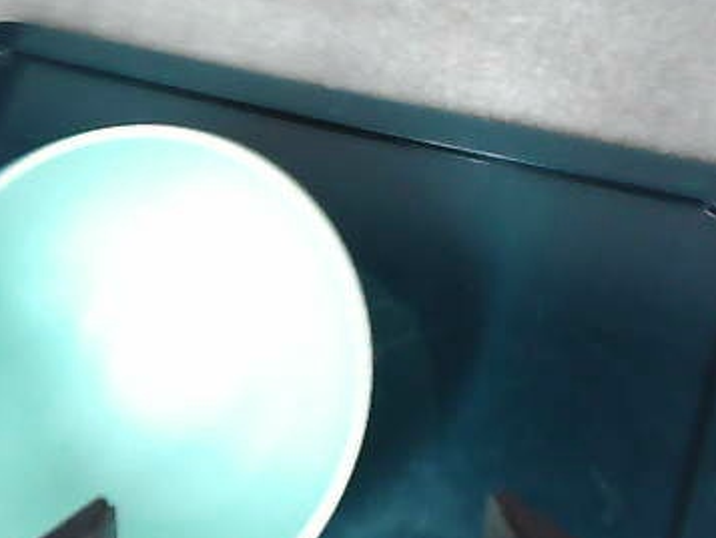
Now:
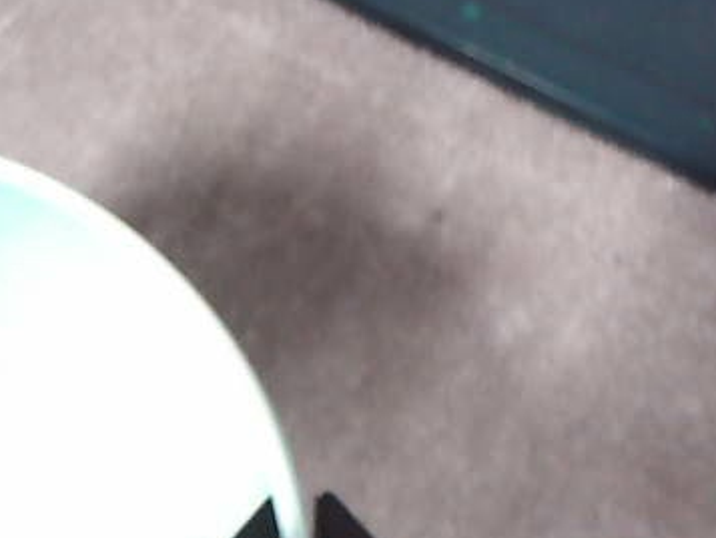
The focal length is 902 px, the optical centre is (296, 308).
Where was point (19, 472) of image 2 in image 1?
out of view
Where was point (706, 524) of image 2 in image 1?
out of view
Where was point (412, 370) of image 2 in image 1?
out of view
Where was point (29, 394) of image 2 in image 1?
out of view
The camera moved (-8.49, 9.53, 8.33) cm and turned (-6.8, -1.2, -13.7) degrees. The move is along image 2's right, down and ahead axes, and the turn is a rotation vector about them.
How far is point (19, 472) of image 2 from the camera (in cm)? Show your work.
In image 1: out of view, so can't triangulate
Depth ≈ 16.9 cm
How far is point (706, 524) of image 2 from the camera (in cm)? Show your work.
In image 1: out of view, so can't triangulate
Depth ≈ 16.1 cm
